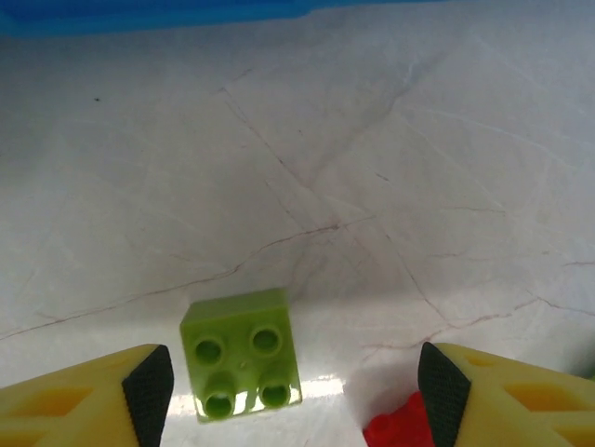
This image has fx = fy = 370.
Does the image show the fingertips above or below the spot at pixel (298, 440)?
Above
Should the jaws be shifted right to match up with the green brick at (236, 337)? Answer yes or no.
No
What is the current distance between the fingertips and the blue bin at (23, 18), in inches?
4.0 in
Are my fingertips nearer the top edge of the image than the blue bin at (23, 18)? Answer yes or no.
No
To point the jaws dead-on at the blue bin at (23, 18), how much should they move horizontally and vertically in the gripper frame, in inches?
2.4 in left, 3.1 in up
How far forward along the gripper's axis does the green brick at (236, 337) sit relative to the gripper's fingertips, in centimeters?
1.2 cm
